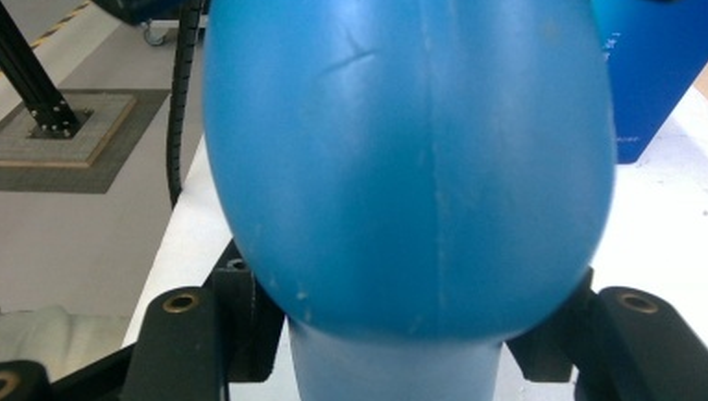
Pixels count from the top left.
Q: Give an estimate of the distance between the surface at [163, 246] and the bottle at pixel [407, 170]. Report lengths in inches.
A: About 11.1 in
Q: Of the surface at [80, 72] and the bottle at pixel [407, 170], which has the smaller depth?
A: The bottle at pixel [407, 170]
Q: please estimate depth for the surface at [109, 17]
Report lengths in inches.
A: About 91.5 in
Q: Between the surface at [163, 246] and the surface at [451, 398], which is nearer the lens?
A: The surface at [451, 398]
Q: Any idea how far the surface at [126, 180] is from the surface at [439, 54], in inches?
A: About 59.7 in
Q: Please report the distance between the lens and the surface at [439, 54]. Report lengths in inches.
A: About 1.9 in
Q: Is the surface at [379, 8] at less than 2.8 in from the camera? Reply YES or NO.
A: YES
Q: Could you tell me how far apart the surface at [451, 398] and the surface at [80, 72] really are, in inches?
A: About 91.0 in
